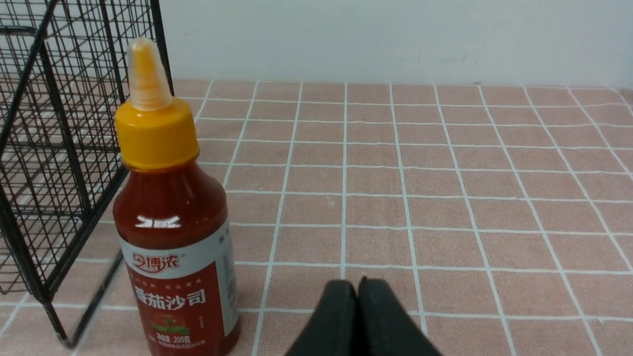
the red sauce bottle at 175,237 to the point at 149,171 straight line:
3 centimetres
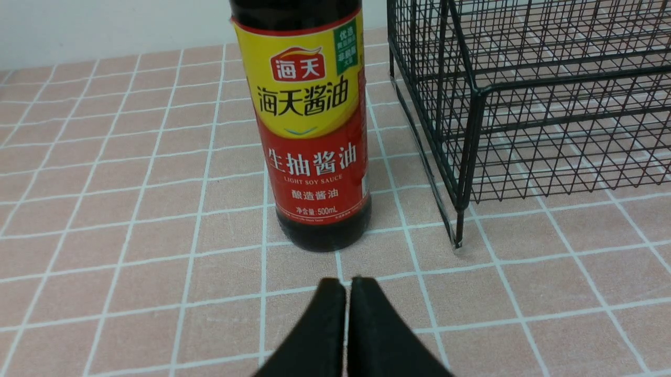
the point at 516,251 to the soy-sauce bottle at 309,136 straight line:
16 centimetres
